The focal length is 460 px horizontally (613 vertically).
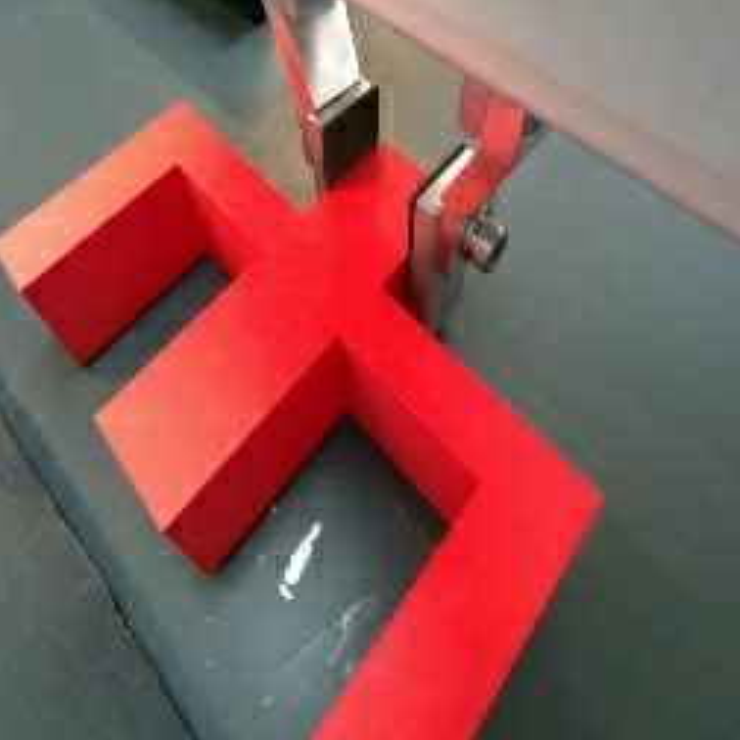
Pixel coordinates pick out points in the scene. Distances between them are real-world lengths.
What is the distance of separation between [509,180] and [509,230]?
20mm

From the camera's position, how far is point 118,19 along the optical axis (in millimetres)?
234

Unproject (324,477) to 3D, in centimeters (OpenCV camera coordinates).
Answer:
(-1.3, 2.4, 13.5)

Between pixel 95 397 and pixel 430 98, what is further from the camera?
pixel 430 98

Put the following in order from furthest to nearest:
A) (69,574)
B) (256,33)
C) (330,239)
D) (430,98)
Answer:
(256,33)
(430,98)
(330,239)
(69,574)

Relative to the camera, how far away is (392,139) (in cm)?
19.3

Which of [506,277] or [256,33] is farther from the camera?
[256,33]

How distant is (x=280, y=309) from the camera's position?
130 mm

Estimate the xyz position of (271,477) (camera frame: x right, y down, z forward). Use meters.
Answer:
(-0.029, 0.024, 0.135)

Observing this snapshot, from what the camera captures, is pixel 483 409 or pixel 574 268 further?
pixel 574 268

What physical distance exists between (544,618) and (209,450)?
9.2 centimetres

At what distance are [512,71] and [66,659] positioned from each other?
0.125 metres

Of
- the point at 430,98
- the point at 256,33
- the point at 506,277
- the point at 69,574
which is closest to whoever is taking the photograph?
the point at 69,574

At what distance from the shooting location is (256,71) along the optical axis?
21.4cm

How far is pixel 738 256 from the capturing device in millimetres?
165

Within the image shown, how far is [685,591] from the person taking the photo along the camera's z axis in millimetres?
121

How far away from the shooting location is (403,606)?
97 mm

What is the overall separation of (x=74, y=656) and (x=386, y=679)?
0.231 feet

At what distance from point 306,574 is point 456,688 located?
0.049 m

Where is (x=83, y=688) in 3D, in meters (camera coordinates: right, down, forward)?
(-0.062, 0.052, 0.098)

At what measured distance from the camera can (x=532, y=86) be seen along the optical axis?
0.068 metres

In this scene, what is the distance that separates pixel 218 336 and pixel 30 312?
0.086 m

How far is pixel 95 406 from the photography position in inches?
5.72
